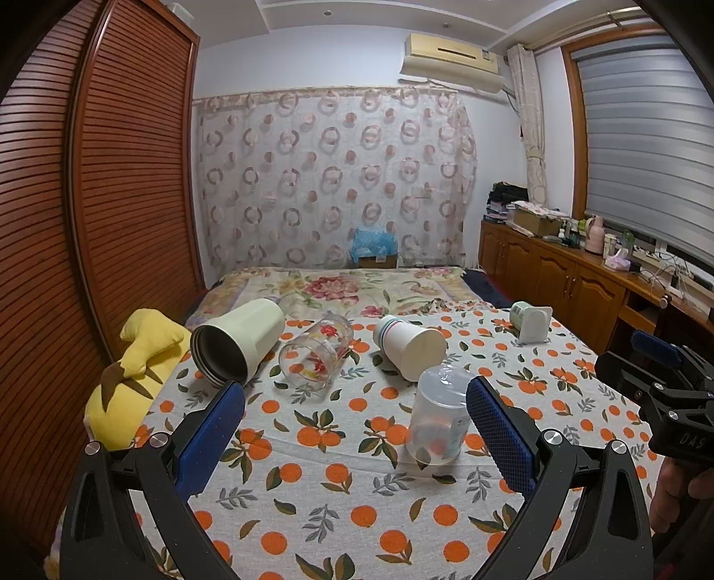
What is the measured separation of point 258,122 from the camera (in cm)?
173.6

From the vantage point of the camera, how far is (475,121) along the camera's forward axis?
6.032 ft

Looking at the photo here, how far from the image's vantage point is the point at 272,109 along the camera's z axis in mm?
1707

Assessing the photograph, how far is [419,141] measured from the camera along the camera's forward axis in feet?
6.257

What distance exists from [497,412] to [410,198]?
2.250 metres

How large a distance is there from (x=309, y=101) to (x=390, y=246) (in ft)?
4.513

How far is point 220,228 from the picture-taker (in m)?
2.058

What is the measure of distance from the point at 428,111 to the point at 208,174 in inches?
74.28

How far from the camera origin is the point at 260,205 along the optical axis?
2.029m

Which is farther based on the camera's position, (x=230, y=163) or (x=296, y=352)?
(x=230, y=163)

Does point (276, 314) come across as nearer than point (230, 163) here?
Yes

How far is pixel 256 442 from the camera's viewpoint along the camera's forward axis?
242mm

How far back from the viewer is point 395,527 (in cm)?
16.3

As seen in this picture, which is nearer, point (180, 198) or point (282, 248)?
point (180, 198)

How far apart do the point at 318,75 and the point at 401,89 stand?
0.680 m

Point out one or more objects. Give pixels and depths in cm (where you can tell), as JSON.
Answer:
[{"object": "slatted wardrobe", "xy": [112, 201]}, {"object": "white paper cup", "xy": [411, 346], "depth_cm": 30.8}, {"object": "orange-print cloth", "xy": [339, 491], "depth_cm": 19.7}, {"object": "clear plastic cup", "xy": [440, 413]}, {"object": "flowered glass", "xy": [317, 357]}, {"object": "yellow plush toy", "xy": [134, 379], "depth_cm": 40.5}]

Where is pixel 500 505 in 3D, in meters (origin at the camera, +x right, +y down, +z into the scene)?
(0.125, 0.176, 0.166)

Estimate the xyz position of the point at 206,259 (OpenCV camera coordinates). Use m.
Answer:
(-1.318, -0.384, 2.140)
